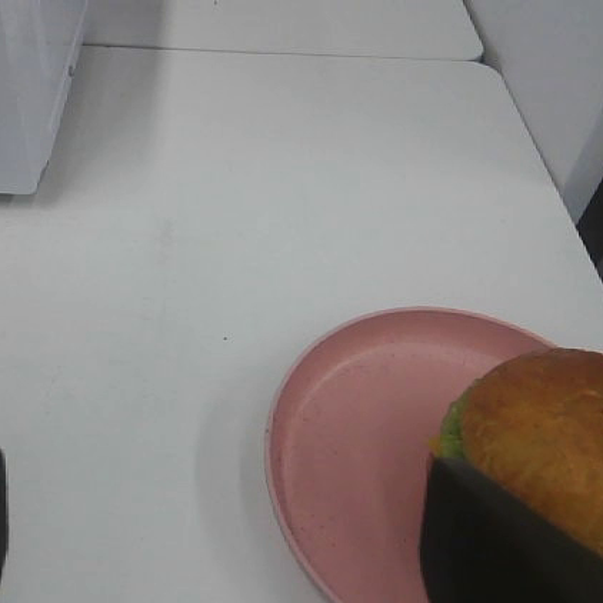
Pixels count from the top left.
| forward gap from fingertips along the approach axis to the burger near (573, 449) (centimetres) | 15.6 |
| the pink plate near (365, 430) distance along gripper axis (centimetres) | 25.4 |
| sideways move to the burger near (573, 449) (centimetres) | 14.9 right |
